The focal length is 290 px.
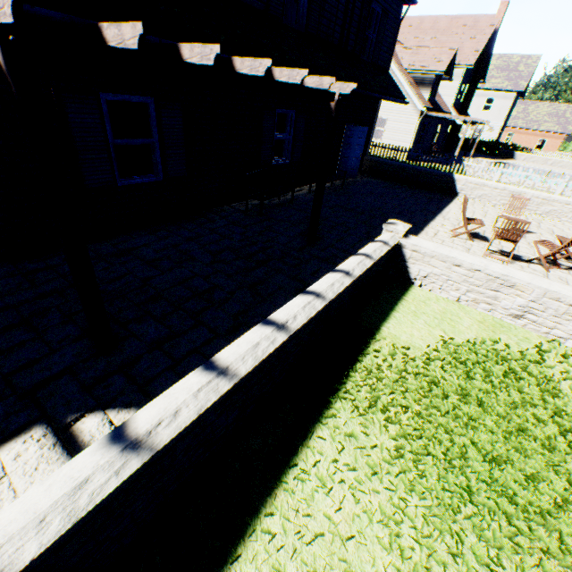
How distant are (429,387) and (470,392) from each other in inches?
20.6

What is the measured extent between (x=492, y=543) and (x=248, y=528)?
6.78 feet

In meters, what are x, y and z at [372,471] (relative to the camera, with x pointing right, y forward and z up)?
(0.86, 2.84, -1.84)

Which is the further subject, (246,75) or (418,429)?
(246,75)

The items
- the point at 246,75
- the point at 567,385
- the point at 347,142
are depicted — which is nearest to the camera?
the point at 246,75

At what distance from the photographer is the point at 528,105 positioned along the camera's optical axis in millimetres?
52625

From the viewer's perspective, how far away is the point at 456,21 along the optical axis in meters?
27.0

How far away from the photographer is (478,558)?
2342 millimetres

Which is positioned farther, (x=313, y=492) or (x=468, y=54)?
(x=468, y=54)

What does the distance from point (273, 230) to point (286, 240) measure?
0.67 meters

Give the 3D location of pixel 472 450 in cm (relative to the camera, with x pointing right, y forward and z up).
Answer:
(198, 303, -175)

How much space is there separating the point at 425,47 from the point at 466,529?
27.0m

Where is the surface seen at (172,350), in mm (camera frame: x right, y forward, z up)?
(-1441, 3645, -826)

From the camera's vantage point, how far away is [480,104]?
3862cm

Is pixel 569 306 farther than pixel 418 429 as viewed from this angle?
Yes

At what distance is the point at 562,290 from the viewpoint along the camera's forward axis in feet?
14.9

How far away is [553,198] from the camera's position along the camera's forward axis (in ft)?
37.4

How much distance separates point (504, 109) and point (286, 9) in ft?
145

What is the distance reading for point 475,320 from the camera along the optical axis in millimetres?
5086

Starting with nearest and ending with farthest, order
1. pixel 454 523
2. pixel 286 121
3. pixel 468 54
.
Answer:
pixel 454 523 < pixel 286 121 < pixel 468 54

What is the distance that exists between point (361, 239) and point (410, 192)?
704 centimetres

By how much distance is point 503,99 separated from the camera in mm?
37125

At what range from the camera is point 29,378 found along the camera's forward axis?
3.10 metres
